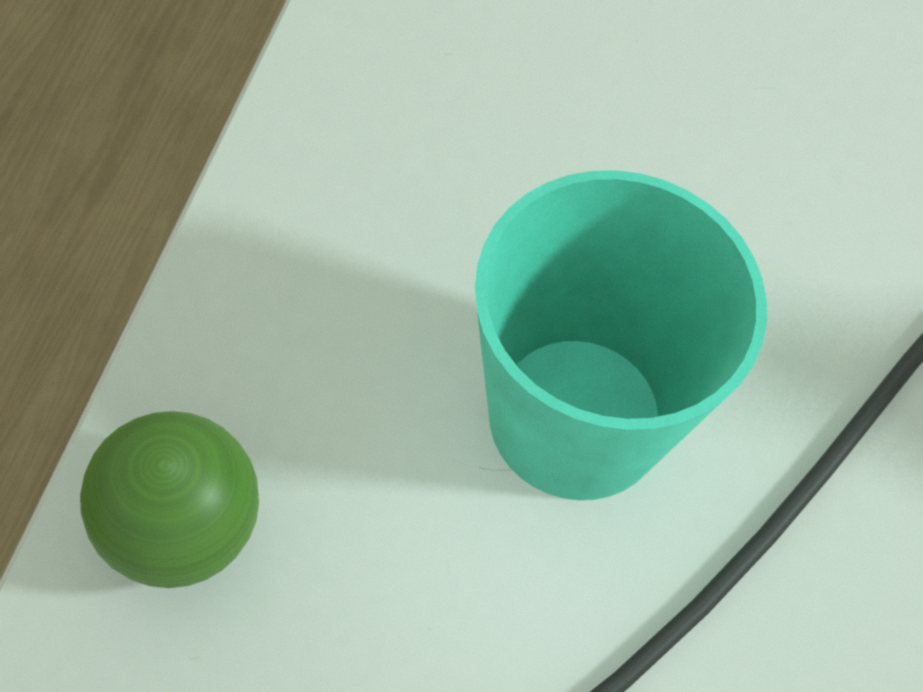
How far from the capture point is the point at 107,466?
0.435 metres

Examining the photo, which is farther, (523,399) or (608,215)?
(608,215)

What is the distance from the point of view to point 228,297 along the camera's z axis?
0.511 m

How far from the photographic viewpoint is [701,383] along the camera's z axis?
46.6 centimetres

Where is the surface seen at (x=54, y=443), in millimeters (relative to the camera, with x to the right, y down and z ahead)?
(-366, 88, 1454)

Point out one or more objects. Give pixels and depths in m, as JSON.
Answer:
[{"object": "ball", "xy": [169, 499], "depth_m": 0.429}]

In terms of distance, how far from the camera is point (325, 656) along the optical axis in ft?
1.515

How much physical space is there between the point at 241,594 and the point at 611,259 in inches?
5.75

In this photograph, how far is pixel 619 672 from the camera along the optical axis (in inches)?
18.16

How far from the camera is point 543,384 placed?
503 mm

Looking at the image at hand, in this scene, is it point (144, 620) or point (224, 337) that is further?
point (224, 337)

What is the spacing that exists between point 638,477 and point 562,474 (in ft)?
0.093

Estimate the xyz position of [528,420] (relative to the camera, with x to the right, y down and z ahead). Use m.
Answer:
(0.018, 0.020, 0.437)

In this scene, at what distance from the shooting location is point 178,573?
0.438m

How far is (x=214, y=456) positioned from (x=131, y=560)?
35 mm

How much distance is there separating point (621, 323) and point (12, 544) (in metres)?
1.027

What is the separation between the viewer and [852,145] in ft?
1.836

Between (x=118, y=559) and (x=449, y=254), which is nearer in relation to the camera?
(x=118, y=559)
